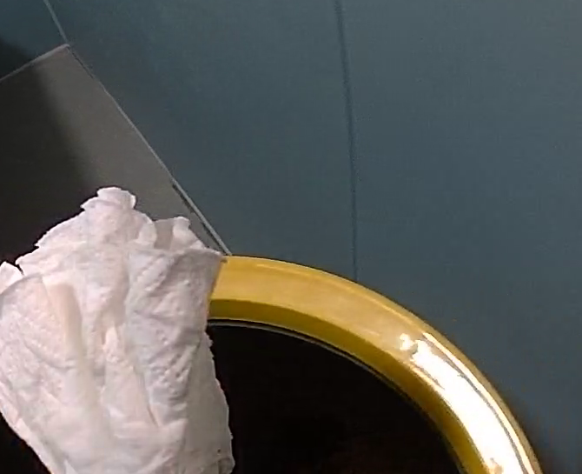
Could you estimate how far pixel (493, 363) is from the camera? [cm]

Pixel (493, 363) is at a depth of 29.2 centimeters.

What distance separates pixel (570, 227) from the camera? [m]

Relative to the camera, pixel (570, 227) sits at a depth of 0.196 meters.

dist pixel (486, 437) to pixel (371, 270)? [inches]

The segment joining pixel (486, 437) and pixel (371, 270) has a length of 9.6 inches.

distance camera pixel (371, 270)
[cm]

Seen from the camera, pixel (371, 270) lies at a depth of 41.0 centimeters.

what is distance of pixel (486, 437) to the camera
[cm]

Pixel (486, 437) appears at a camera distance of 16.9 centimeters.

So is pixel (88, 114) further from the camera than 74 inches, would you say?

No

